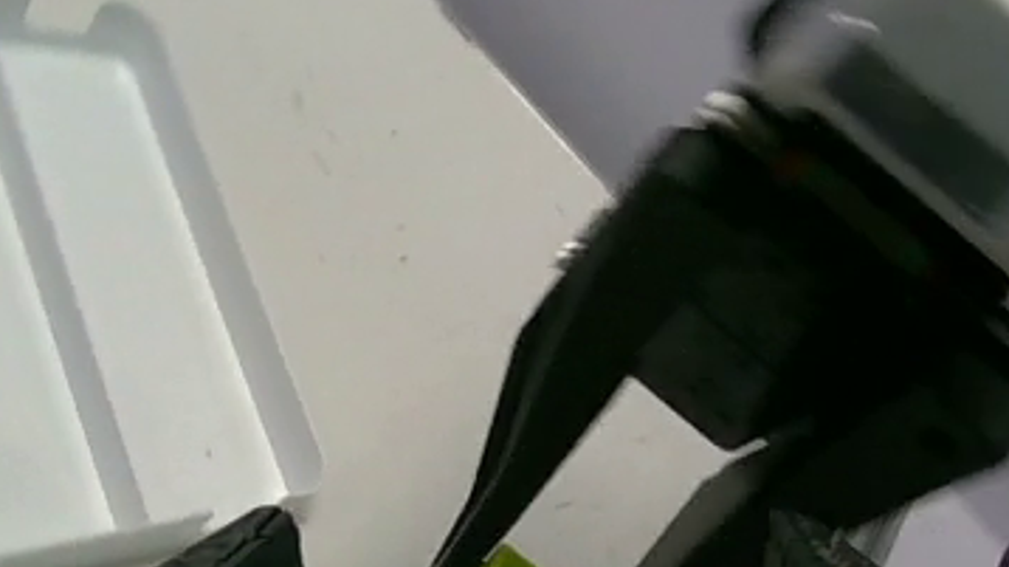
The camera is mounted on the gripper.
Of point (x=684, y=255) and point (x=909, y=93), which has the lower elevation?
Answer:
point (x=684, y=255)
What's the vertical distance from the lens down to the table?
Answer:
0.429 m
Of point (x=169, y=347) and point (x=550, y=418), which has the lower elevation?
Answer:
point (x=169, y=347)
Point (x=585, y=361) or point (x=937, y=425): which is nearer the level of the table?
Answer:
point (x=585, y=361)
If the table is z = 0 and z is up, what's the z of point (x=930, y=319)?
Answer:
0.344 m
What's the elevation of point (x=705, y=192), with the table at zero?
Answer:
0.335 m
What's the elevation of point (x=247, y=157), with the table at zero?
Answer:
0.000 m
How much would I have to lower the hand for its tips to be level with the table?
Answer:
0.318 m
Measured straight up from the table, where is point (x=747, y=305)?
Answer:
0.311 m
